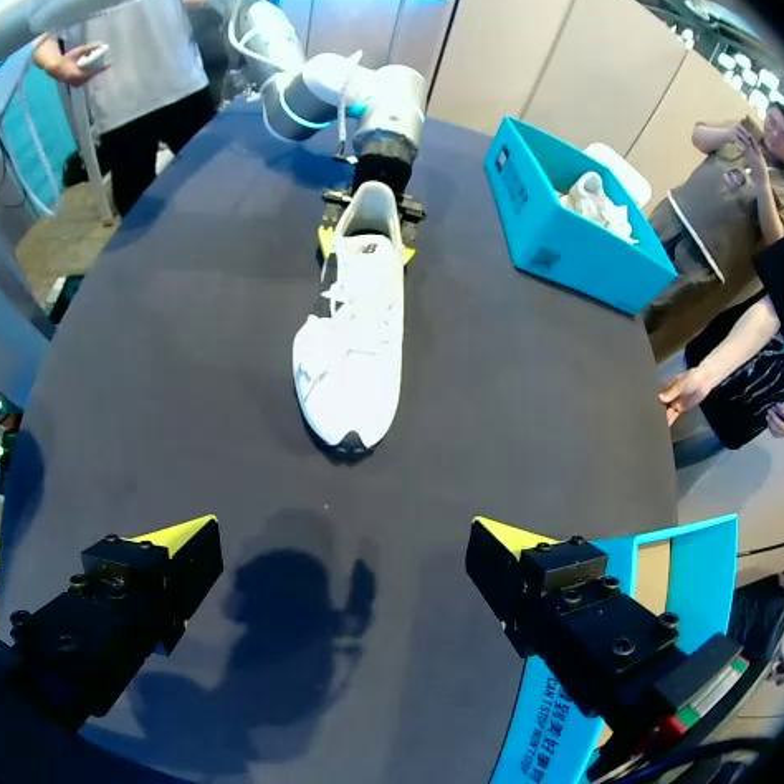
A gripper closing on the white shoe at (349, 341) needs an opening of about nine centimetres.
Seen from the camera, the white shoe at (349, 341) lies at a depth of thirty centimetres.
